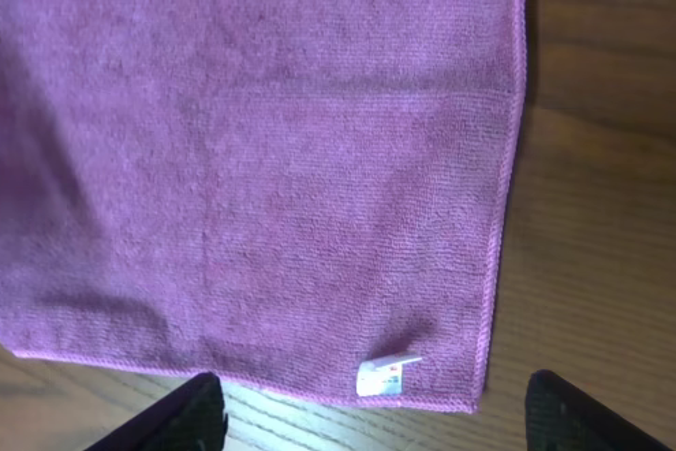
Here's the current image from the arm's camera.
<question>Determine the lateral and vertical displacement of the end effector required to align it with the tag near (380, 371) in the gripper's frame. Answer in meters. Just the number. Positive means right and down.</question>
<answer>0.005, 0.063</answer>
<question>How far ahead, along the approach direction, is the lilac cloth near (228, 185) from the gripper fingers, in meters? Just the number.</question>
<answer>0.132</answer>
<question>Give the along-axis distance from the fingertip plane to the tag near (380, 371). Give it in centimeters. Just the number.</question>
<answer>8.5</answer>
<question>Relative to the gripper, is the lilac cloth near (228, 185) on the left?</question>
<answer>Yes.</answer>
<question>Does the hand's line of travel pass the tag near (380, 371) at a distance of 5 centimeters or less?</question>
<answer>No.</answer>
